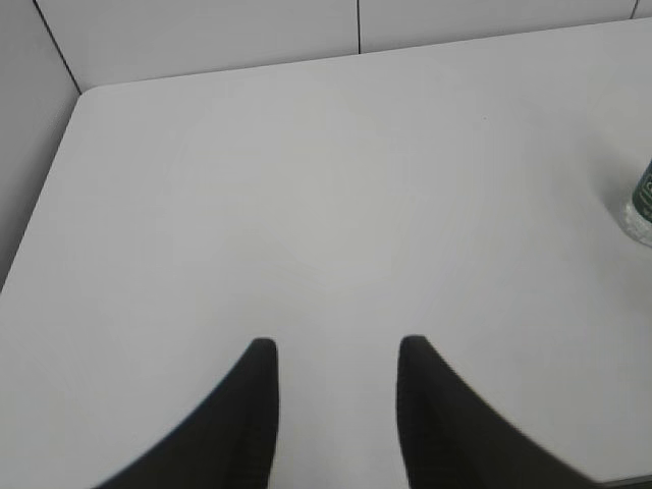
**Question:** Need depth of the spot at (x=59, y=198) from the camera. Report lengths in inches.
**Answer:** Approx. 22.0 in.

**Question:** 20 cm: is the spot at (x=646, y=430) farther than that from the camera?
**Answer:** Yes.

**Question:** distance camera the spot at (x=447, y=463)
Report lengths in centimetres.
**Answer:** Approx. 7.8 cm.

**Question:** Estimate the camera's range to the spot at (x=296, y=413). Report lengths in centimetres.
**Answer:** Approx. 37.0 cm.

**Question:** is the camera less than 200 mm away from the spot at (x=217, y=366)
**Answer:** No.

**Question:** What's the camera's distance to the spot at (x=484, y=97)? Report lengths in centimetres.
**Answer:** Approx. 61.0 cm.

